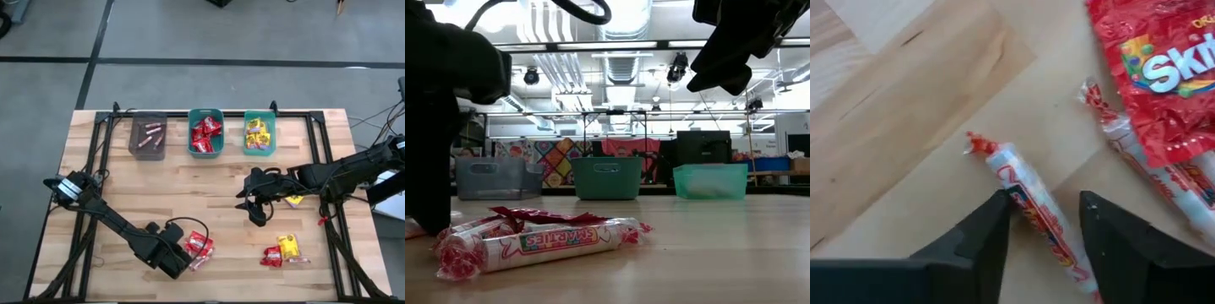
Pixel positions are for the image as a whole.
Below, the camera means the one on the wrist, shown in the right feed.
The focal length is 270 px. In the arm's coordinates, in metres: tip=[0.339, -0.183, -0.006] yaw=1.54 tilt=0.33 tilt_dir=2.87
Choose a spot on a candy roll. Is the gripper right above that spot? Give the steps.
Candy roll: at (1035, 215)
Going straight down, the gripper lands at: (1045, 202)
Error right in the image ≈ -0.005 m
Error up in the image ≈ -0.003 m
Image right, in the arm's axes = (cos(yaw), sin(yaw)) = (cos(1.54), sin(1.54)) = (0.031, 1.000)
Image up, in the arm's axes = (-sin(yaw), cos(yaw)) = (-1.000, 0.031)
Move = error right × image right + error up × image up = -0.005 × (0.031, 1.000) + (-0.003) × (-1.000, 0.031) = (0.003, -0.005) m
New position = tip + move = (0.339, -0.183) + (0.003, -0.005) = (0.342, -0.188) m
Distance to move = √(0.003² + (-0.005)²) = 0.006 m
Lined up (within 0.02 m)? 0.006 < 0.02, so yes
